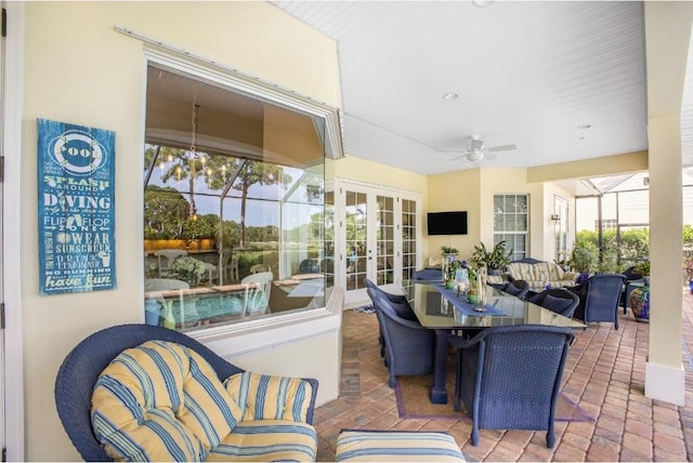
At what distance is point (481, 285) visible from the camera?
2820mm

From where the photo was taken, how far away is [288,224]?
449 centimetres

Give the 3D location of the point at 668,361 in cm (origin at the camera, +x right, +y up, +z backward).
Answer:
(274, -111, -262)

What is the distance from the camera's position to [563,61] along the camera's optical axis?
2.82m

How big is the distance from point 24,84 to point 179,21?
2.82 feet

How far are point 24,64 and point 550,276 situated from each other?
300 inches

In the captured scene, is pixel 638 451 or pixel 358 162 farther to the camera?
pixel 358 162

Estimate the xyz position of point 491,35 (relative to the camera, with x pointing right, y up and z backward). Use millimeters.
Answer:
(1149, 1563, -2443)

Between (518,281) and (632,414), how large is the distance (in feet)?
7.22

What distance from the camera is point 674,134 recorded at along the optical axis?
2652 millimetres

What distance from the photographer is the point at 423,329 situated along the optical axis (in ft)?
8.61

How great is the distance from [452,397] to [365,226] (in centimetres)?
397

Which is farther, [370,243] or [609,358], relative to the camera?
[370,243]

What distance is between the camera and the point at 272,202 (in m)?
4.97

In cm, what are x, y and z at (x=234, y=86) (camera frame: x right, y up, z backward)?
(-80, 104, -219)

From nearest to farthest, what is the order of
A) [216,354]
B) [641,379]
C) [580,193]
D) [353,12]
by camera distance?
[216,354]
[353,12]
[641,379]
[580,193]

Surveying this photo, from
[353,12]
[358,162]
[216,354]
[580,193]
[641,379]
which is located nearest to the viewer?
[216,354]

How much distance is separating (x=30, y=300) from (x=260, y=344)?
1.22m

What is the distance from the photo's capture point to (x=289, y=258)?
399 cm

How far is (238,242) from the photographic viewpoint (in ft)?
16.9

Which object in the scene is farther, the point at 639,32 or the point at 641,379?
the point at 641,379

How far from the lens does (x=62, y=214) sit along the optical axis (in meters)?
1.47

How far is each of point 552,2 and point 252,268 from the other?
12.9 ft
